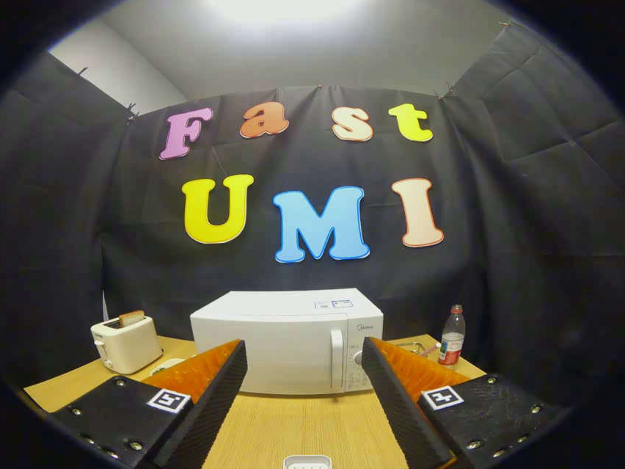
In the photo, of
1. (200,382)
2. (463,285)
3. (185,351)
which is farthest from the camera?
(463,285)

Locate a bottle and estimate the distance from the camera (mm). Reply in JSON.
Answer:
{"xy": [452, 337], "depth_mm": 453}

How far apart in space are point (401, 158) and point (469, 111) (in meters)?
0.49

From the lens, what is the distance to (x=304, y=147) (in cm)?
95.4

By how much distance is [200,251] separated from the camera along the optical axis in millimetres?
860

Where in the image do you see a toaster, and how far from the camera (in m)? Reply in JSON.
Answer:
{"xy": [125, 343], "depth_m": 0.431}

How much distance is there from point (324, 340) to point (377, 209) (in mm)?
604

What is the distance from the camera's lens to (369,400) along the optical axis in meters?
0.39

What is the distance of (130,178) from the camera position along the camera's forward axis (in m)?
0.87

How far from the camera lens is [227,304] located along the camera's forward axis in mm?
521

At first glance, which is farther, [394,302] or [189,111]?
[189,111]

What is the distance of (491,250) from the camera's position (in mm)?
721

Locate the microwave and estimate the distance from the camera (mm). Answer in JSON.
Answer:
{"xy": [287, 343], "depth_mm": 422}

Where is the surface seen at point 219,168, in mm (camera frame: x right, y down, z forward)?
(-393, -328, 939)

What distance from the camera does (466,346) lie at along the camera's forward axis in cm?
70.5

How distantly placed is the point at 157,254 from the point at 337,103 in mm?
1142

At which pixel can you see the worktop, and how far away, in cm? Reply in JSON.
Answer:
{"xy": [300, 421], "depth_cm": 32.9}

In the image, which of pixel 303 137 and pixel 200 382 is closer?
pixel 200 382

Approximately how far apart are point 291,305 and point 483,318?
2.512 ft

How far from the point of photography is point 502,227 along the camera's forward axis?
0.68 m

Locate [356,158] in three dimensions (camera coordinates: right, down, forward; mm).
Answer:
(179, -360, 930)
